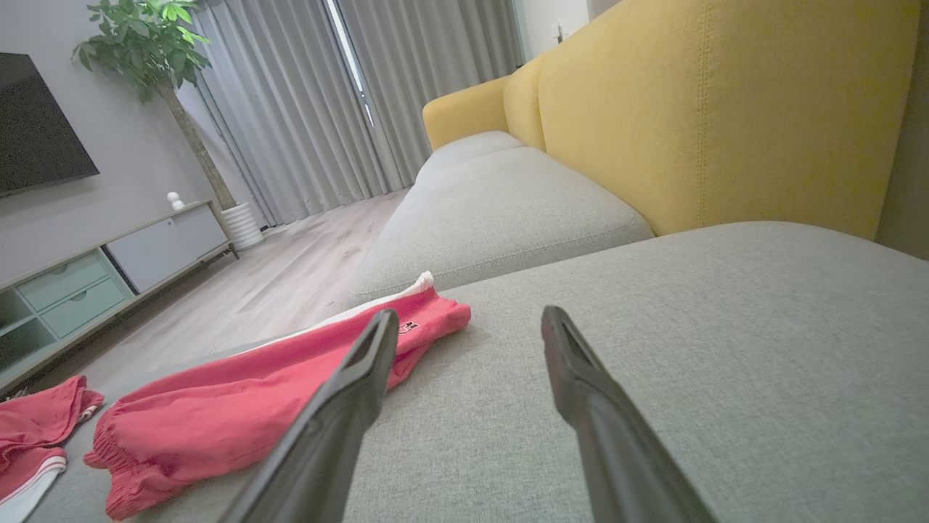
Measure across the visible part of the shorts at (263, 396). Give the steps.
Real size ≈ 30.6 cm
Edge pixels: (97, 468), (469, 308)
Size in the image = √((469 - 97)² + (468 - 308)²) = 405 px
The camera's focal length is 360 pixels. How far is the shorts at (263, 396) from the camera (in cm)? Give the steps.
Distance from the camera = focal length × real size / size in the image = 360 × 30.6 / 405 = 27.2 cm
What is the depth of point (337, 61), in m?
3.14
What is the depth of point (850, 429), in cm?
16.7
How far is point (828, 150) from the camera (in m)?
0.46
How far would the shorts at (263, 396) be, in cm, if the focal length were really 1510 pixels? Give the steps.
Distance from the camera = focal length × real size / size in the image = 1510 × 30.6 / 405 = 114.1 cm
